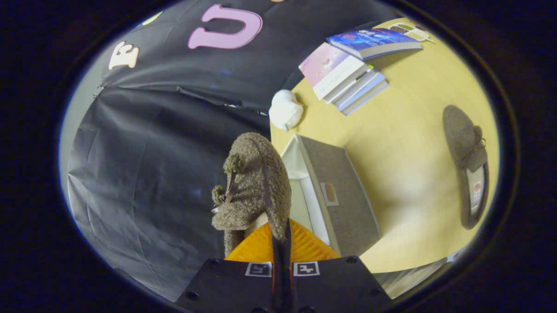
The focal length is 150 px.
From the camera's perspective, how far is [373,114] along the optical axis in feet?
0.98

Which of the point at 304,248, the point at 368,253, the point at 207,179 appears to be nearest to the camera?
the point at 304,248

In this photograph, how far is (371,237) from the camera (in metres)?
0.20

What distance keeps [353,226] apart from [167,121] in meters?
0.83

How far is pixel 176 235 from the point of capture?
39.9 centimetres

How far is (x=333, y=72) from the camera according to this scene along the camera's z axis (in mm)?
299

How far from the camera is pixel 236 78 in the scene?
66.9cm

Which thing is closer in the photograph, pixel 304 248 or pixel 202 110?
pixel 304 248

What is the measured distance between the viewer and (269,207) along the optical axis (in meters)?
0.12

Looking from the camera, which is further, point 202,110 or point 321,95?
point 202,110

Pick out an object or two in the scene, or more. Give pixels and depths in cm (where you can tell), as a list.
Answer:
- open storage box (339, 195): 21.4 cm
- fuzzy shoe (254, 186)

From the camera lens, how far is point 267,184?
12.7cm

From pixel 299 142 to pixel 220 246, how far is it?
1.880ft

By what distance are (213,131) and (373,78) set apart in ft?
2.37

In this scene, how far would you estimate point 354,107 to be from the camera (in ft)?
1.11

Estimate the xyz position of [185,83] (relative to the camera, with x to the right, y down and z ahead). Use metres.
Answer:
(-0.514, -0.470, 0.617)

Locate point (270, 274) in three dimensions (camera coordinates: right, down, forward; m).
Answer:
(-0.005, 0.067, 0.052)

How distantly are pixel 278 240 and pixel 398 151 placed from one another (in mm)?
292
